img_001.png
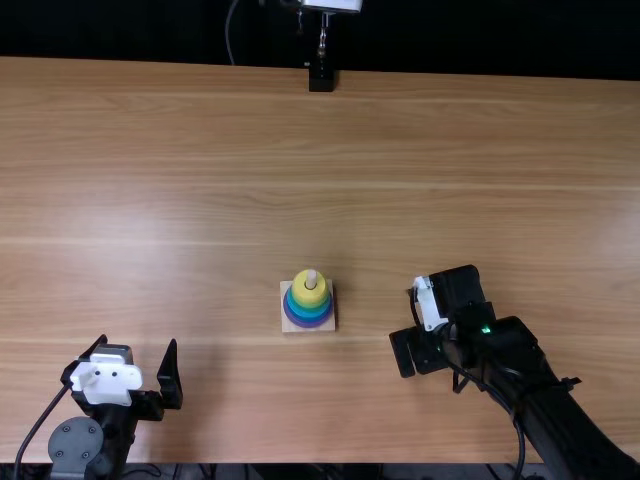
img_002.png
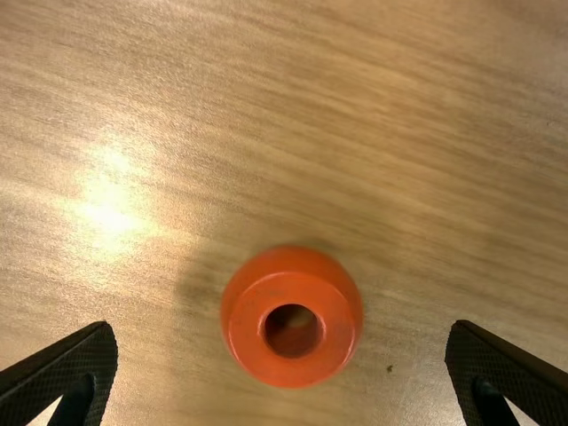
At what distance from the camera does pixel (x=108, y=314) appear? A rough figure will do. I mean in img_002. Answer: 121 mm
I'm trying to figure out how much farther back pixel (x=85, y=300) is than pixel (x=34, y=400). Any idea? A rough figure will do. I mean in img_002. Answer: 54 mm
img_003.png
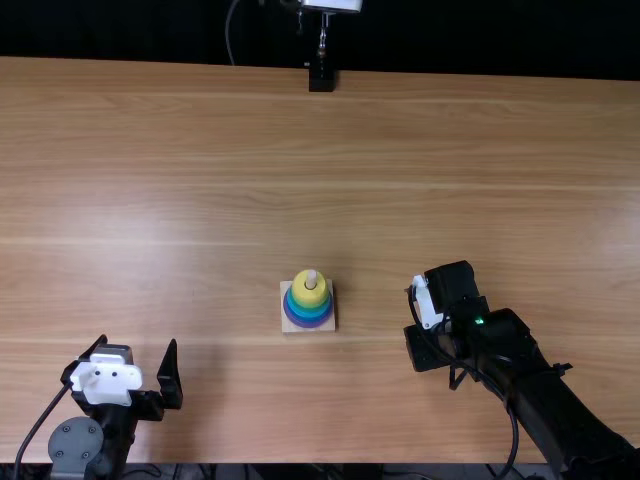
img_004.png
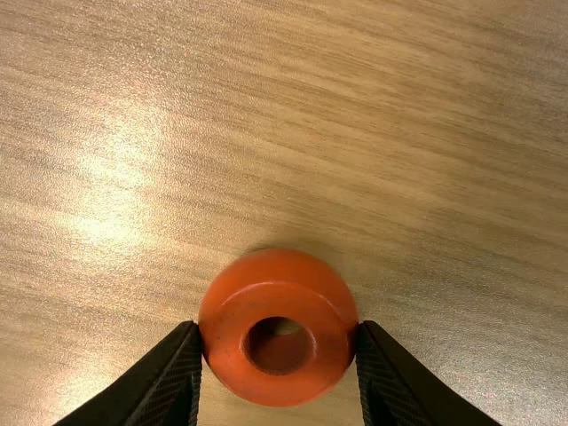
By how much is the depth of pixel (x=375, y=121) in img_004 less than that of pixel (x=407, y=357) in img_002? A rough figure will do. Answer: 29 mm
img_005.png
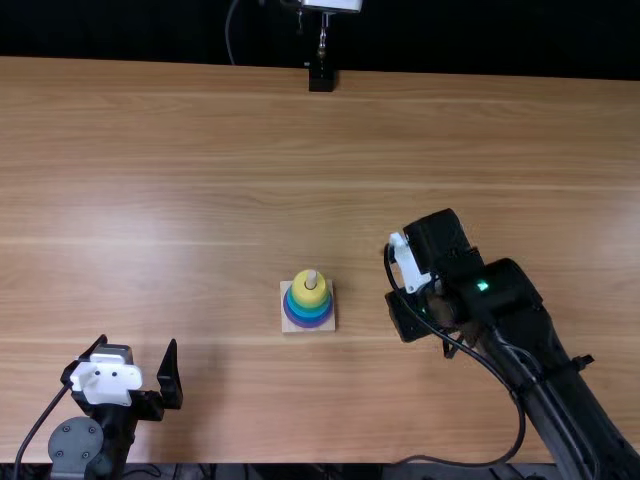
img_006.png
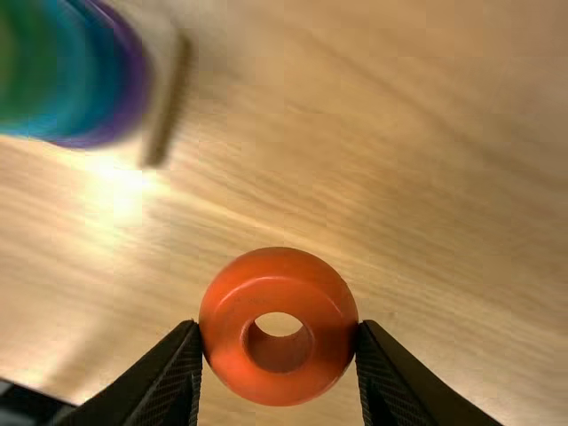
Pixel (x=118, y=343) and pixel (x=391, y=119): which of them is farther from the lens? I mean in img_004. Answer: pixel (x=118, y=343)
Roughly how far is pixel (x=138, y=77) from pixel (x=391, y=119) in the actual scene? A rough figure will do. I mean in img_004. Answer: 68 mm
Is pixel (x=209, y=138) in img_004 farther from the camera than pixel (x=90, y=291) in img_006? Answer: no
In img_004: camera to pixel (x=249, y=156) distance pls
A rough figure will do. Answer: 95 mm
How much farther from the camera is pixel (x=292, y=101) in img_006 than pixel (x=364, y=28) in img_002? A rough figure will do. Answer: 105 mm
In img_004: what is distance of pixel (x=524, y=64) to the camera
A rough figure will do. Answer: 86 mm
